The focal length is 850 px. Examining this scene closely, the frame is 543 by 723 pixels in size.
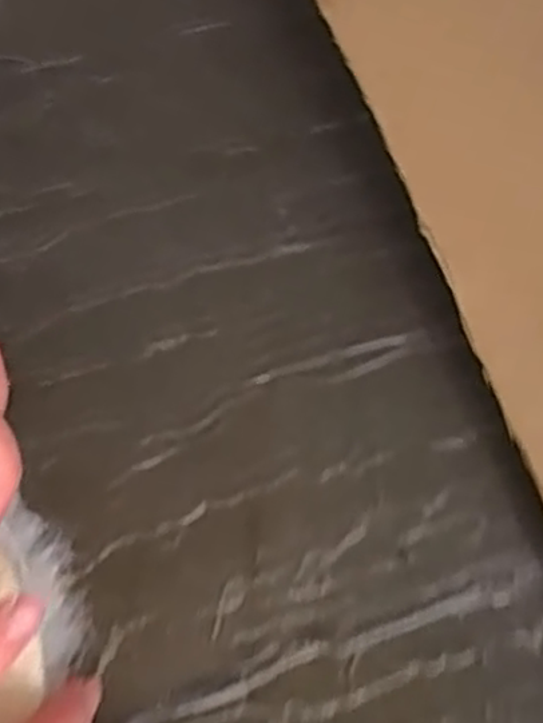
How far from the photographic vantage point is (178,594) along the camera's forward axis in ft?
1.041

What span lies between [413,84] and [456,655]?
23.8cm

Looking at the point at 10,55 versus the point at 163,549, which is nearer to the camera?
the point at 163,549

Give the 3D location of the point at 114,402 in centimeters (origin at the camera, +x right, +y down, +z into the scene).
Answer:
(-6.1, 1.5, 35.4)

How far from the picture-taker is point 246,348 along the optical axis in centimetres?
36.1

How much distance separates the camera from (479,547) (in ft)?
1.016

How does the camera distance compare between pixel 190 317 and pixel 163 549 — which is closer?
pixel 163 549

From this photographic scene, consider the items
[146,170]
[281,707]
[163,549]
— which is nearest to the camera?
[281,707]

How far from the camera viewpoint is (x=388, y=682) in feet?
0.964

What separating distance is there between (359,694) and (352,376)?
0.117 meters

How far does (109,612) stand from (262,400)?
0.093 meters

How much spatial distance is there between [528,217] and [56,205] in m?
0.219

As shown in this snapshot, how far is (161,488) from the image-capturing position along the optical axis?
13.23 inches

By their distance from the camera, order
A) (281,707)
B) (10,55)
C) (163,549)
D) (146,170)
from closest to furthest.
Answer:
(281,707) → (163,549) → (146,170) → (10,55)

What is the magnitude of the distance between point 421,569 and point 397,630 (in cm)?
2.2

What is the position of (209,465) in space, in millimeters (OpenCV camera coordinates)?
(-23, 39, 338)

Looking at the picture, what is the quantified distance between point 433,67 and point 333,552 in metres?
0.217

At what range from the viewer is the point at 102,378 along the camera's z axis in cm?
35.9

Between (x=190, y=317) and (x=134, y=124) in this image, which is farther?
(x=134, y=124)

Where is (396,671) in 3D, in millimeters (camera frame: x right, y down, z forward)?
(43, 102, 295)

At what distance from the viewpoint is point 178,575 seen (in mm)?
321

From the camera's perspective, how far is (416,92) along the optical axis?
0.370 meters

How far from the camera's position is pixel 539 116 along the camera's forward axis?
354 millimetres
